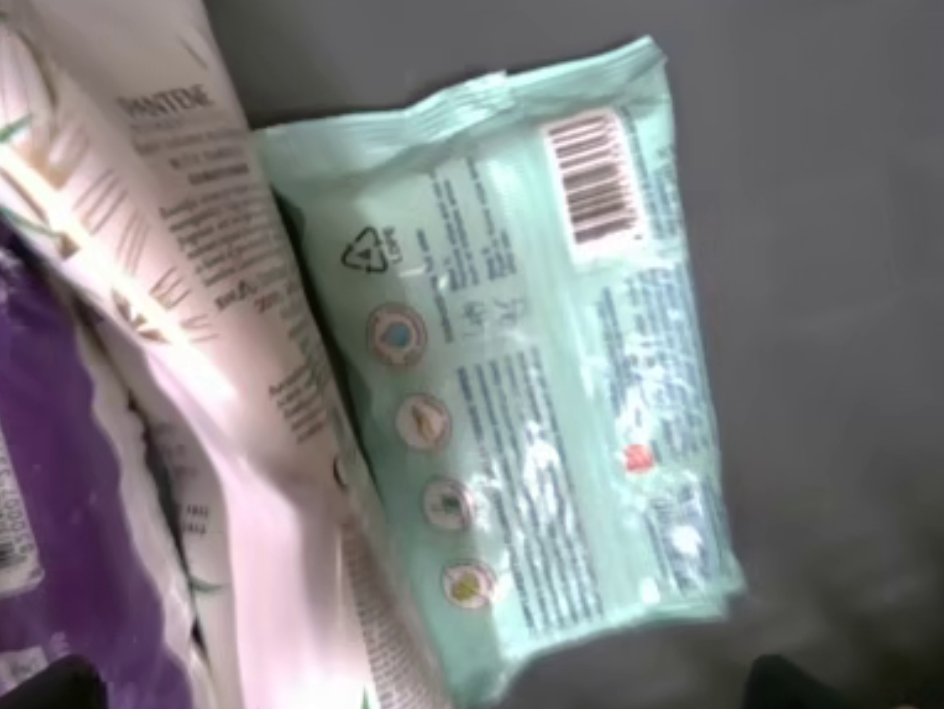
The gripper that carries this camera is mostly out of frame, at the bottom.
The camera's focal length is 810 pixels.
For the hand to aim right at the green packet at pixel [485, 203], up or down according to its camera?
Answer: Go up.
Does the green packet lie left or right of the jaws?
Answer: Pretty sure it's right.
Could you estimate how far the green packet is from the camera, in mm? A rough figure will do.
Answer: The green packet sits about 164 mm away.
